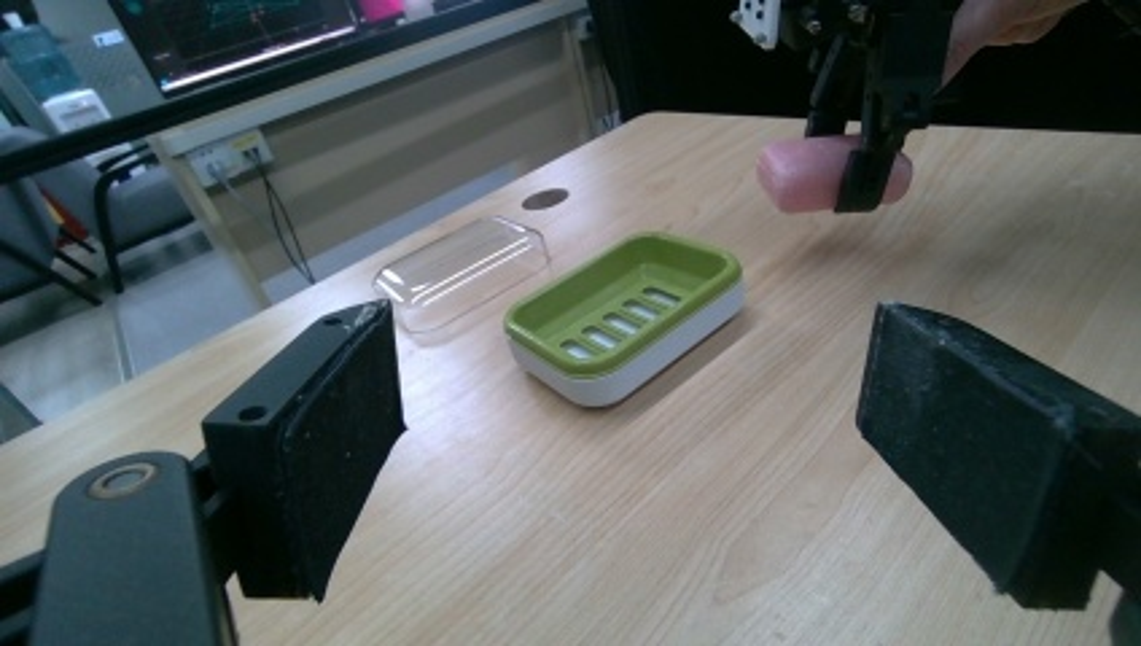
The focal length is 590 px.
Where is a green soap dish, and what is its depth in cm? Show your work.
Pixel: (614, 318)
Edges: (530, 373), (733, 256)
Apparent size = √((733 − 530)² + (373 − 256)²) = 234 px
True size ≈ 13.5 cm
Depth = focal length × true size ÷ apparent size = 590 × 13.5 ÷ 234 = 34.0 cm
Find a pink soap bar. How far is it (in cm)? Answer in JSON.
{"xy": [803, 165], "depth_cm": 33.4}
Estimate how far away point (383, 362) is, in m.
0.094
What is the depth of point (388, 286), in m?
0.463
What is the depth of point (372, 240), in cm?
165.3
